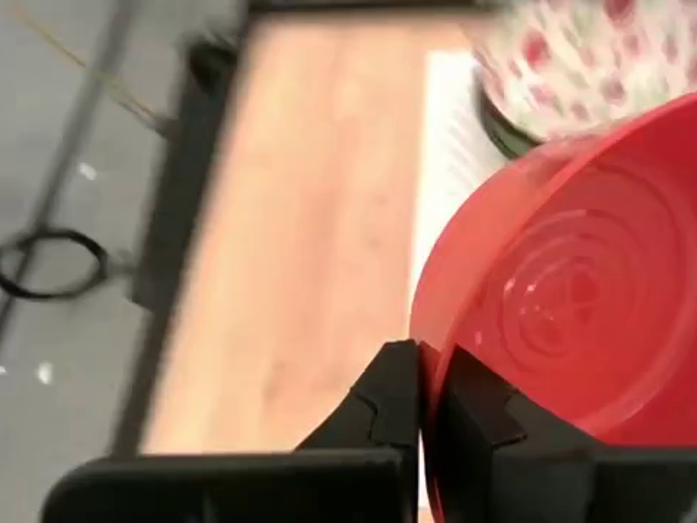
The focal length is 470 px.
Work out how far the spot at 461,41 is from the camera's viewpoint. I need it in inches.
Roughly 22.0 inches.
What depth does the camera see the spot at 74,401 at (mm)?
Roughly 1488 millimetres.
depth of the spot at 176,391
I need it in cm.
Roughly 47.3 centimetres.
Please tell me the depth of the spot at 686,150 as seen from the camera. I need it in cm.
Roughly 11.0 centimetres.
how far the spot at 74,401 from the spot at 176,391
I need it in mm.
Roughly 1262 millimetres.
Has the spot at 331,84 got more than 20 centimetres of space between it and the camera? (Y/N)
Y.
